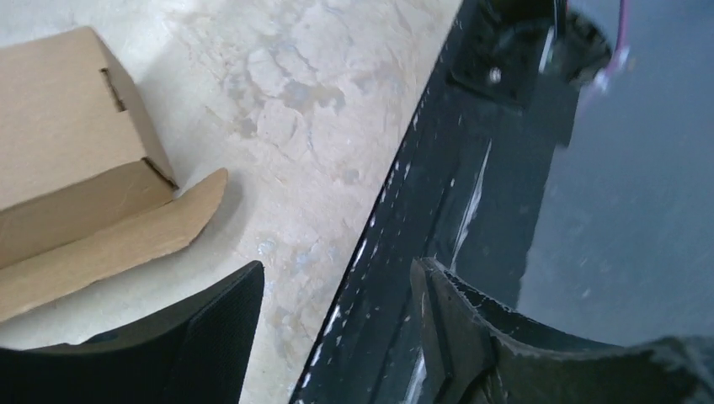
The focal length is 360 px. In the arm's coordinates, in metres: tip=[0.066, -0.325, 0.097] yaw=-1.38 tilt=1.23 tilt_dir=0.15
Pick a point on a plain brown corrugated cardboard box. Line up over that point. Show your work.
Plain brown corrugated cardboard box: pixel (95, 219)
Spot straight below the gripper: (334, 295)
Gap right in the picture: about -0.137 m
Gap up in the picture: about 0.036 m
Picture right, in the arm's axes = (cos(yaw), sin(yaw)) = (cos(-1.38), sin(-1.38)) = (0.190, -0.982)
Picture up, in the arm's axes = (-sin(yaw), cos(yaw)) = (0.982, 0.190)
Move = gap right * picture right + gap up * picture up = -0.137 * (0.190, -0.982) + 0.036 * (0.982, 0.190) = (0.009, 0.141) m
Goal = tip + move = (0.066, -0.325) + (0.009, 0.141) = (0.075, -0.184) m
Distance to move = sqrt(0.009^2 + 0.141^2) = 0.141 m
Lined up before the move (within 0.02 m)? 0.141 >= 0.02, so no
